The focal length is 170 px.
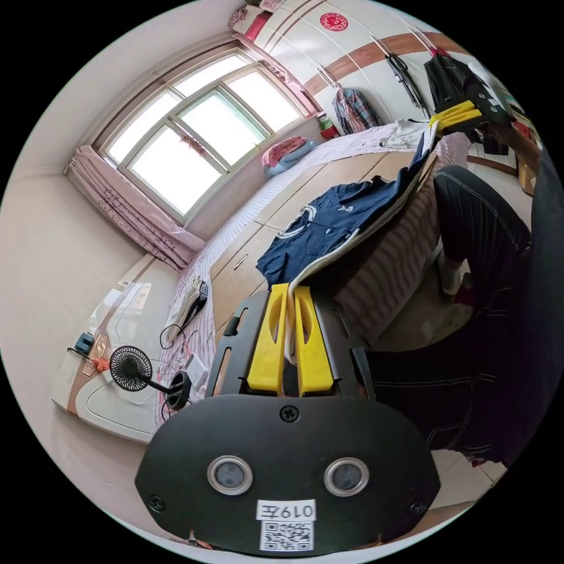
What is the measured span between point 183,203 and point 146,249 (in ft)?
3.037

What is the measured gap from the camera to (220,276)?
1.053m

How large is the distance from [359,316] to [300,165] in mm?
1812

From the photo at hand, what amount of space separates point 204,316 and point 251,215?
1067 mm

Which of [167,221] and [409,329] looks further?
[167,221]

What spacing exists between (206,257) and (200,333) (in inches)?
45.32

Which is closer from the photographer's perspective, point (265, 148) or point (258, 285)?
point (258, 285)

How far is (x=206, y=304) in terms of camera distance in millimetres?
982

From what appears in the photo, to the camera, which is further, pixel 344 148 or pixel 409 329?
pixel 344 148

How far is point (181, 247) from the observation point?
2.078m

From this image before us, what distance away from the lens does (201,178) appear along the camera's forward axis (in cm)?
206.7

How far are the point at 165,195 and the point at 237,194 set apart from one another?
1.210 m

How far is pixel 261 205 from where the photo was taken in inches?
59.15

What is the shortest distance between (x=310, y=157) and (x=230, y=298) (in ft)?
5.945

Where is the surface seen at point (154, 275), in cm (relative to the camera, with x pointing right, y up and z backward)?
(-159.4, 12.4, -164.9)

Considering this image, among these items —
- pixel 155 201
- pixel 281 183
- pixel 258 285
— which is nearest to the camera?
pixel 258 285

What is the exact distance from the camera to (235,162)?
6.844 feet

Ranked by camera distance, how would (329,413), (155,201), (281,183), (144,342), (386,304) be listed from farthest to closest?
(155,201), (281,183), (144,342), (386,304), (329,413)

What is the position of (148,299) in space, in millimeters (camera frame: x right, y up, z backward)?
(-1372, -139, -1318)

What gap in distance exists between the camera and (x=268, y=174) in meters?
2.049

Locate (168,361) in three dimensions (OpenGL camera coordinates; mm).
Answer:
(-747, -484, -839)

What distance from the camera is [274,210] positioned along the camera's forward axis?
110.5 centimetres

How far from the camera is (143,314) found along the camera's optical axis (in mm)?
1144
